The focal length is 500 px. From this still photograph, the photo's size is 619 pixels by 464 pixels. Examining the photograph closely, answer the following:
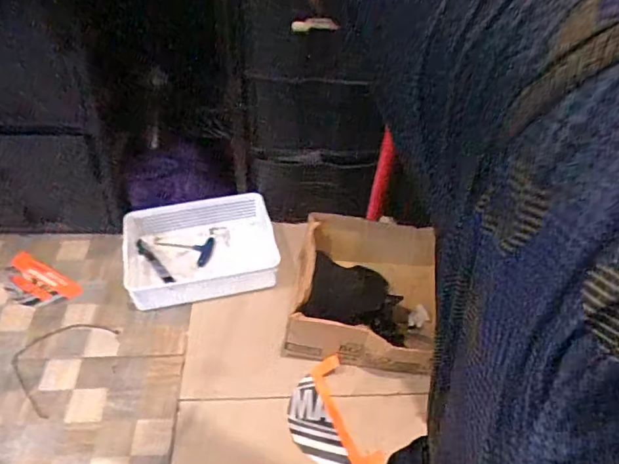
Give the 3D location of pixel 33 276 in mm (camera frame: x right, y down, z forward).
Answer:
(-626, 100, 1138)

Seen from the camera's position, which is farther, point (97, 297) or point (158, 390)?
point (97, 297)

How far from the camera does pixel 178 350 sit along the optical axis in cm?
102.0

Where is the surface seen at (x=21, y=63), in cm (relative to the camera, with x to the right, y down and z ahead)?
(-52.8, -31.0, 92.3)

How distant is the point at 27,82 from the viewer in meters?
0.958

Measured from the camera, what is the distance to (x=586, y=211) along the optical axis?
0.184 meters

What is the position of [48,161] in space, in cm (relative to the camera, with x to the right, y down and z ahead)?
(-58.0, -15.6, 111.6)

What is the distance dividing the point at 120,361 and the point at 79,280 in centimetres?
26.0

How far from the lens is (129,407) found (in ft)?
3.081

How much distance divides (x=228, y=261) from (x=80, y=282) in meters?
0.344

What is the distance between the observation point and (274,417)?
0.934 metres

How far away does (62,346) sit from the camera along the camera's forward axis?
101.6 centimetres

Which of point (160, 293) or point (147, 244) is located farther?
point (147, 244)

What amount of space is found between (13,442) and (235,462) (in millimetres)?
389

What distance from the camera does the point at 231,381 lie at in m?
0.985

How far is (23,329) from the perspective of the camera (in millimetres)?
1042

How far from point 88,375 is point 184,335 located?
7.65 inches

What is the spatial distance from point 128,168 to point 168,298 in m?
0.315

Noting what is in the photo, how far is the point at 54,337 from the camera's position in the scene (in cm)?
102.8

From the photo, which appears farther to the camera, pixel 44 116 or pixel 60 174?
pixel 60 174

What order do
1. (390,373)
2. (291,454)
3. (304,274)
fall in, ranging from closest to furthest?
1. (291,454)
2. (390,373)
3. (304,274)

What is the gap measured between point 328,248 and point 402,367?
0.316 m

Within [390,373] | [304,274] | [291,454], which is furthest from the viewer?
[304,274]
